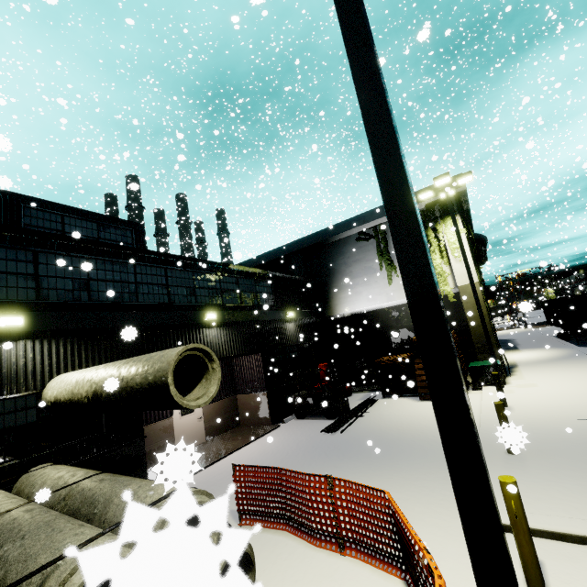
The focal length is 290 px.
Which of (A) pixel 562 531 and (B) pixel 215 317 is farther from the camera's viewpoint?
(B) pixel 215 317

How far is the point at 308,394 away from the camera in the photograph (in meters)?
14.2

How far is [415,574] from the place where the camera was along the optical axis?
3.53m

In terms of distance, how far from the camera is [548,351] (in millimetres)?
19594

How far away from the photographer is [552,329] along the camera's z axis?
35.3 metres

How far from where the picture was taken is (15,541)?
3.66m

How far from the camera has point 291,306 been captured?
1762cm

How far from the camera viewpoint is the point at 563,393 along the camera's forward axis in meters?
10.7

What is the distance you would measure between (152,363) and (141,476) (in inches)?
240

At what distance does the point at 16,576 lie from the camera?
316 cm

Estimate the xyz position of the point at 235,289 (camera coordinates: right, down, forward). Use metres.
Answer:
(-2.82, -0.20, 14.20)

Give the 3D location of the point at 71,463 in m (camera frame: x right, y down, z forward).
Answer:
(-5.63, 4.32, 7.46)

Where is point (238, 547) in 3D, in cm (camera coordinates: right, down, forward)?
(-5, 22, 25)

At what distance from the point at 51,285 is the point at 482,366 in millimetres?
16906

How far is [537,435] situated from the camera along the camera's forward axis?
771 cm

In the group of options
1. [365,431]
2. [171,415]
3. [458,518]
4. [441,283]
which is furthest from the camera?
[441,283]

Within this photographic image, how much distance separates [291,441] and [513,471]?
23.4 ft

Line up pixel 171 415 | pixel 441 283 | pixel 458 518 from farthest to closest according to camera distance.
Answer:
pixel 441 283
pixel 171 415
pixel 458 518

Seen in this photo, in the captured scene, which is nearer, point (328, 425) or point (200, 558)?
point (200, 558)

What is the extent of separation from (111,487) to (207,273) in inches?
363

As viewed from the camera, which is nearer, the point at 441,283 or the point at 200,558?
the point at 200,558

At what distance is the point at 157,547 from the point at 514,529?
5512 mm

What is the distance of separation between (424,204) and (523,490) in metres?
14.6
